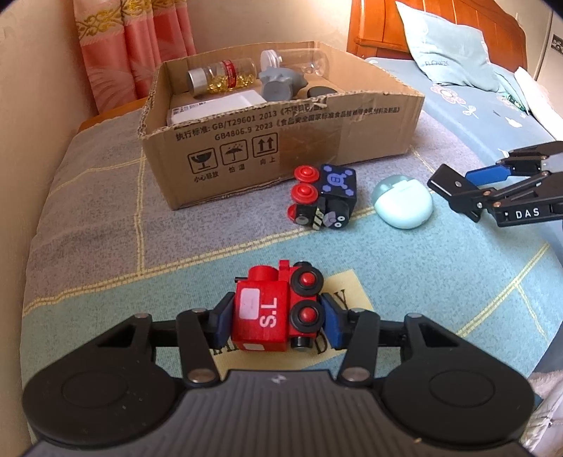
**Where along the depth axis is the blanket @ (105, 246), counting from the camera?**
~0.186 m

**Could you estimate how far the surface at (94, 303) is from the camera?**
~0.158 m

**What's the distance to the surface at (168, 77) from the camera position?**
~0.304 m

**ok so the surface at (174, 224) and the surface at (279, 360), which one is further away from the camera in this shot**
The surface at (174, 224)

**What's the depth of the surface at (424, 345) in this frame?**
~0.069 m

**How far off is the surface at (102, 123) from whoever took this picture?**
~0.312 m

